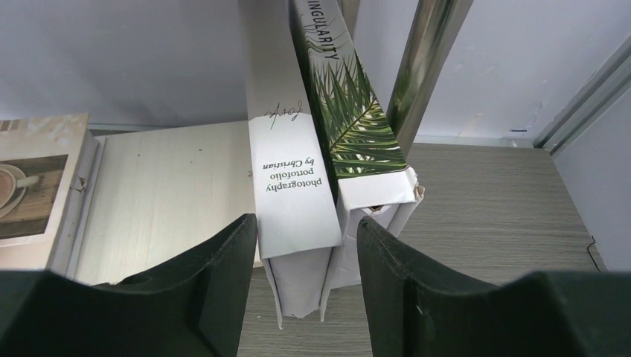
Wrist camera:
* **the book at (x=49, y=145) left-right offset from the gripper axis:** left by 11 inches
* **forward gap from fingertips along the gripper's axis to the book at (x=49, y=145):** 7 inches
